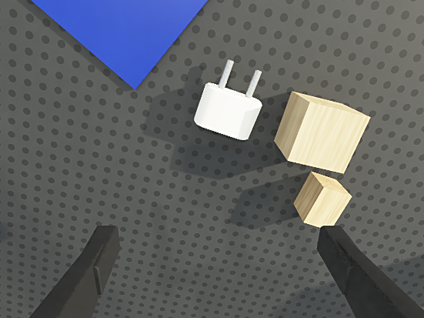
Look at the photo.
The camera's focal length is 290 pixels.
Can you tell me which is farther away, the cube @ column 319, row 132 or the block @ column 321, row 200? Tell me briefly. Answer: The block lies farther out.
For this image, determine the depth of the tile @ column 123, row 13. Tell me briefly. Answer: 6.9 in.
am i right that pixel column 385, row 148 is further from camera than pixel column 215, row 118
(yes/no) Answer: yes
